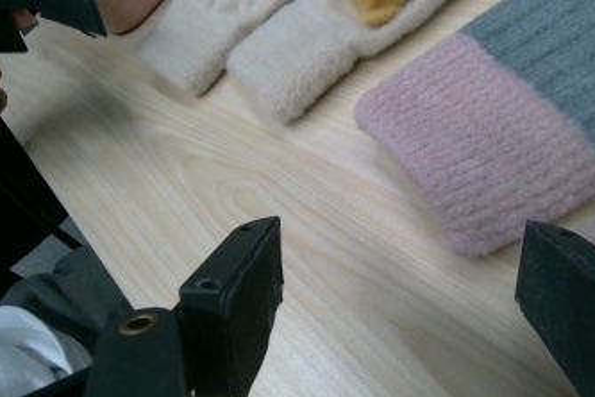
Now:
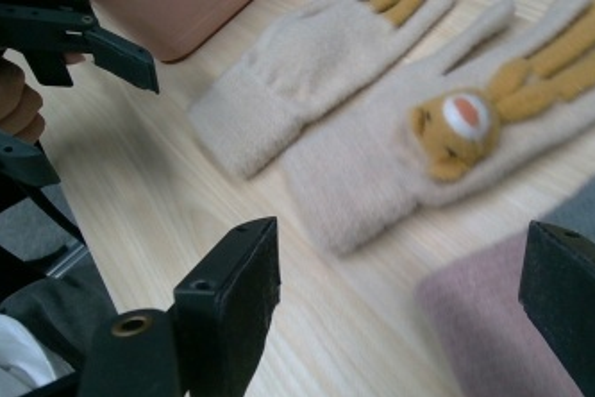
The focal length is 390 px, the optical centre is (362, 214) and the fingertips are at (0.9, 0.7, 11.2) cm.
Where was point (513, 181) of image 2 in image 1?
[447, 15]
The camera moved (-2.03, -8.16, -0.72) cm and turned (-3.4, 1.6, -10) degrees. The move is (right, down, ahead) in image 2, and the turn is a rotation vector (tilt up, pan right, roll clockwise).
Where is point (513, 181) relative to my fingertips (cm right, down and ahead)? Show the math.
Match in image 1: (447, 15)
Lens distortion: small
Corrected for the turn = (447, 15) rotated by (3.4, -1.6, 10) degrees = (474, 4)
Shift in y = 4 − 181 = -177 px
Pixels from centre = 4 − 214 = -210 px
Depth = (focal length × move down − pixels from centre × move ahead) ÷ shift = (390 × (-8.16) − (-210) × (-0.72)) ÷ (-177) = (-3182.4 − 151.2) ÷ (-177) = -3333.6 ÷ (-177) = 18.8 cm
Right of the camera = (x − centre x) × depth ÷ focal length = (513 − 362) × 18.8 ÷ 390 = 7.3 cm
Down from the camera = (y − centre y) × depth ÷ focal length = (181 − 214) × 18.8 ÷ 390 = -1.6 cm
From the fingertips = (right, down, depth) − fingertips = (7.3, -1.6, 18.8) − (0.9, 0.7, 11.2) = (6.4, -2.3, 7.6) cm
Between the fingers? no
